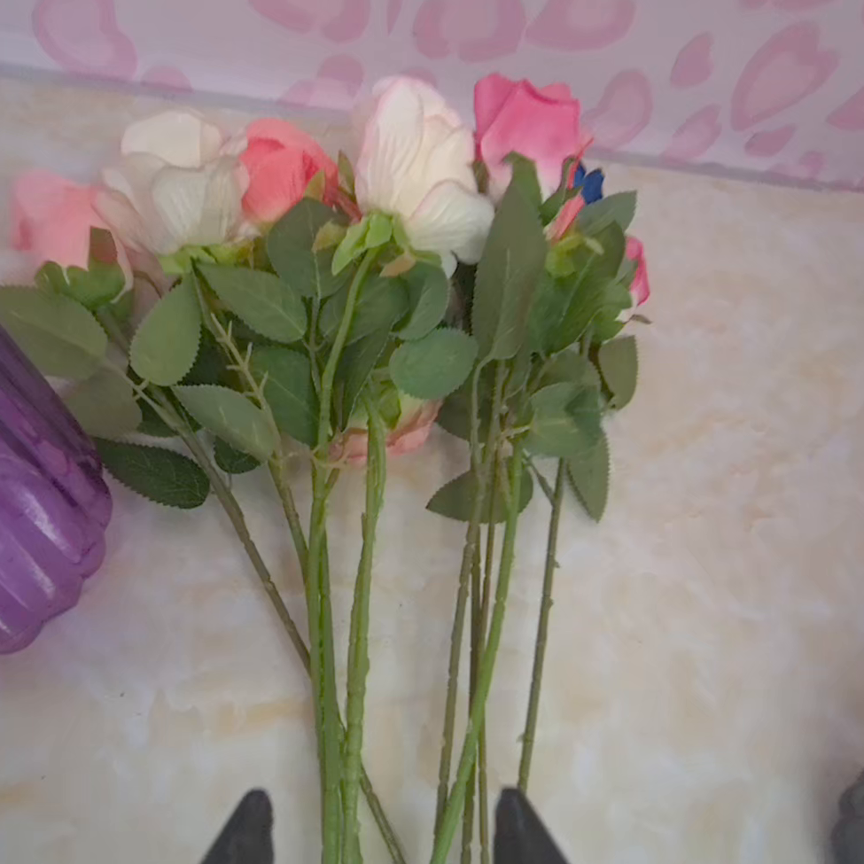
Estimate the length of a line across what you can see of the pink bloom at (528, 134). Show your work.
Real size ≈ 4.9 cm
Endpoints: (475, 134), (583, 134)
Apparent size = 583 - 475 = 108 px
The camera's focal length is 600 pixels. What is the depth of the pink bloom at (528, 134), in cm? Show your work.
Depth = focal length × real size / apparent size = 600 × 4.9 / 108 = 27.2 cm
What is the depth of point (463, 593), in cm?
28.3
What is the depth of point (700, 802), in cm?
27.1
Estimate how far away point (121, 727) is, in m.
0.233
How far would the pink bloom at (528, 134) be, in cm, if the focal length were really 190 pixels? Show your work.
Depth = focal length × real size / apparent size = 190 × 4.9 / 108 = 8.6 cm
